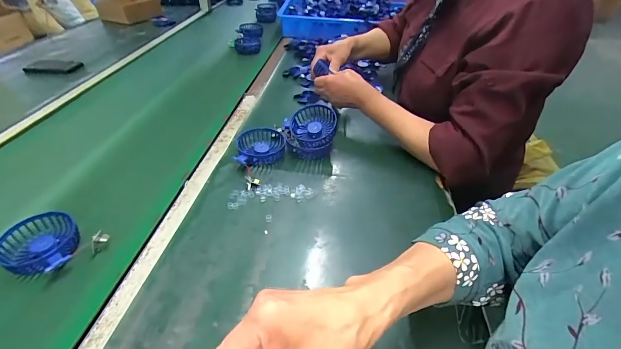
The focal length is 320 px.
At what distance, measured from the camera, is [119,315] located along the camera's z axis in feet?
1.200

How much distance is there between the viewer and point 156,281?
1.286 ft

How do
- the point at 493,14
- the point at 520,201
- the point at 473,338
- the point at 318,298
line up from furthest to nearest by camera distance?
the point at 493,14 > the point at 473,338 > the point at 520,201 > the point at 318,298

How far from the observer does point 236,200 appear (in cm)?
50.7

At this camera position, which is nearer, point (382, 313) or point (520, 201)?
point (382, 313)

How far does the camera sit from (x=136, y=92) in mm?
1001

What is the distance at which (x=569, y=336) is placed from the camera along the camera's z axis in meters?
0.218

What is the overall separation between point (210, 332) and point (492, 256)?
11.93 inches

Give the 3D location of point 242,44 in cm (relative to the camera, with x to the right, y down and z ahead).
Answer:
(-22.4, -42.8, 105.4)

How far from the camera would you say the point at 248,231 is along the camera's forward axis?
1.521 ft

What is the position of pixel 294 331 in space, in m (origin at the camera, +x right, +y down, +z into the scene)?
(-0.010, 0.100, 0.203)

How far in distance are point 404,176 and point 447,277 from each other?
32.5 centimetres

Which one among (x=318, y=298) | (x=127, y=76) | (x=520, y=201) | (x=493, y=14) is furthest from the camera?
(x=127, y=76)

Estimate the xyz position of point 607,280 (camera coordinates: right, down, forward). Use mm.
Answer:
(194, 69, 211)

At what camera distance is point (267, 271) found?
411 mm

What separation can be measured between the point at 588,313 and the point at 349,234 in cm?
29.3

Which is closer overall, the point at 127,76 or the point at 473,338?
the point at 473,338

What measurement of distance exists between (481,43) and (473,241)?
0.348 metres

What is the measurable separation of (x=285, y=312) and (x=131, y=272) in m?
0.292

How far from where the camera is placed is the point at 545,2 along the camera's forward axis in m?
0.434

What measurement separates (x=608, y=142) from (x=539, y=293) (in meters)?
2.534

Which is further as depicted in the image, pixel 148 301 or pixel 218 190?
pixel 218 190

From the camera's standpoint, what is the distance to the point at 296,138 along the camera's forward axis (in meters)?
0.595
